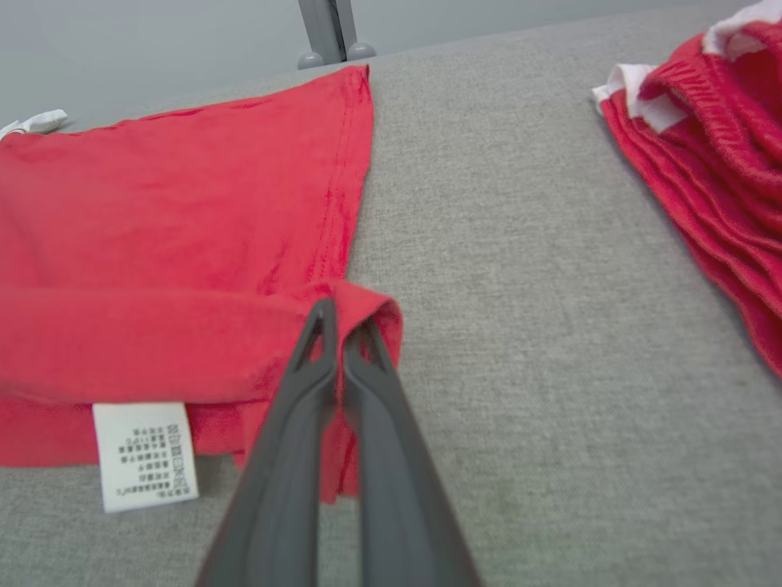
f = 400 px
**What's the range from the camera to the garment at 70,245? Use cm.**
The depth is 19.8 cm.

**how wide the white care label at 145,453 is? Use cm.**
2.5 cm, roughly.

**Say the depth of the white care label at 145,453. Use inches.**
It's roughly 4.4 in from the lens.

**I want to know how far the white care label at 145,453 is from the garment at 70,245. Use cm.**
I'd say 13.6 cm.

